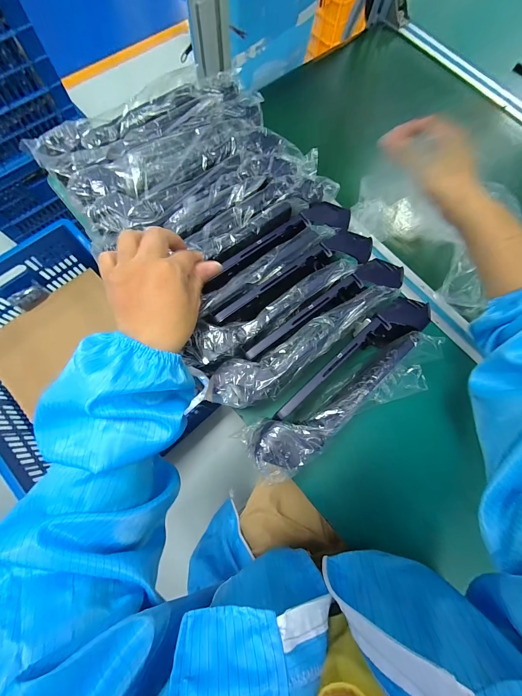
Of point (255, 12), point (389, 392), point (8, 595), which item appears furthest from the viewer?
point (255, 12)

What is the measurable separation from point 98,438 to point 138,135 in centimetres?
37.3

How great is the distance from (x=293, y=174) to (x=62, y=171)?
0.946 feet

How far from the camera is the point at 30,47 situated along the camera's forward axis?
26.62 inches

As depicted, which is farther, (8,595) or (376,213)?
(376,213)

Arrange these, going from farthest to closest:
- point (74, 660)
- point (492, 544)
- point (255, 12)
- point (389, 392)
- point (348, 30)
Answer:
point (348, 30), point (255, 12), point (389, 392), point (492, 544), point (74, 660)

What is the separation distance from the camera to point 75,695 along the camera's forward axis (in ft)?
0.499

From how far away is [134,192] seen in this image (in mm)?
330

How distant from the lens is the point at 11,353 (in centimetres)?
91.4

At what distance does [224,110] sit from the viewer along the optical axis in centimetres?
38.3

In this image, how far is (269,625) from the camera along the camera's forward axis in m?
0.175

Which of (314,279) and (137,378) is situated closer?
(137,378)

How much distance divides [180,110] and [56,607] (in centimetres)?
53.2

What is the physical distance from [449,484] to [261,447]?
0.259 meters

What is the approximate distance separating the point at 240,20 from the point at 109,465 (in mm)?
655

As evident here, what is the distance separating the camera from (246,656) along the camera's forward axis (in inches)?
6.49

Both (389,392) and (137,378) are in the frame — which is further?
(389,392)

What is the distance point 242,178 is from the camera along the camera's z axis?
35.6 centimetres

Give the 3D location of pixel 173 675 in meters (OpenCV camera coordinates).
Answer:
(-0.050, 0.187, 0.160)

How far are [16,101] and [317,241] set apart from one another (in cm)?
96.5

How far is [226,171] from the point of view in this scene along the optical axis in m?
0.358

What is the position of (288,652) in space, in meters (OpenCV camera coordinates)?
(0.016, 0.181, 0.167)

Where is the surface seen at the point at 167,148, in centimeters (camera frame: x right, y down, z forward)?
(-11.6, -24.7, 34.7)
